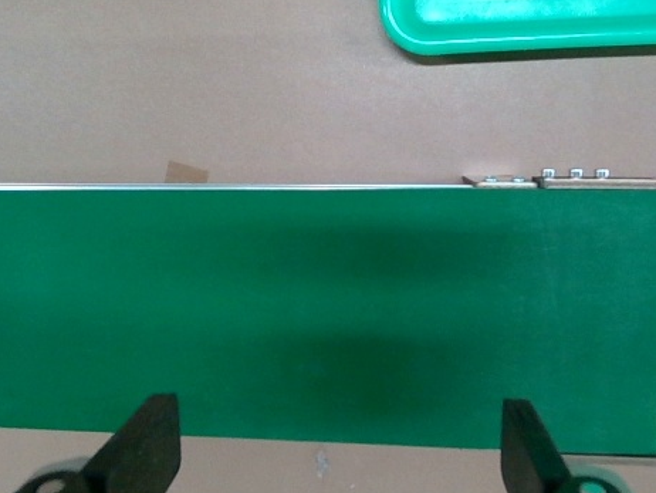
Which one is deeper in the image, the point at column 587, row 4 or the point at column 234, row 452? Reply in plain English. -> Checking the point at column 234, row 452 against the point at column 587, row 4, the farther from the camera turns out to be the point at column 234, row 452.
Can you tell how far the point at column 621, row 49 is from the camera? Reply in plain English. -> The point at column 621, row 49 lies at roughly 320 mm from the camera.
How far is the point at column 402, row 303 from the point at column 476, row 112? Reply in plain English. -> The distance from the point at column 402, row 303 to the point at column 476, row 112 is 135 mm.
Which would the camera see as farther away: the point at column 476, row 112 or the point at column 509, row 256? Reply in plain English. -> Comparing how far the point at column 476, row 112 and the point at column 509, row 256 are from the camera, the farther is the point at column 476, row 112.
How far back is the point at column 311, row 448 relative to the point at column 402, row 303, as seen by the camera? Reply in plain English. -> With the point at column 402, row 303 set to zero depth, the point at column 311, row 448 sits at 105 mm.
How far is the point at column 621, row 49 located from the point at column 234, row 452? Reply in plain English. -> A straight line from the point at column 621, row 49 to the point at column 234, row 452 would be 385 mm long.
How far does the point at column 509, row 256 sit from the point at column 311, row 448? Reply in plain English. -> The vector from the point at column 311, row 448 to the point at column 509, row 256 has a length of 214 mm.
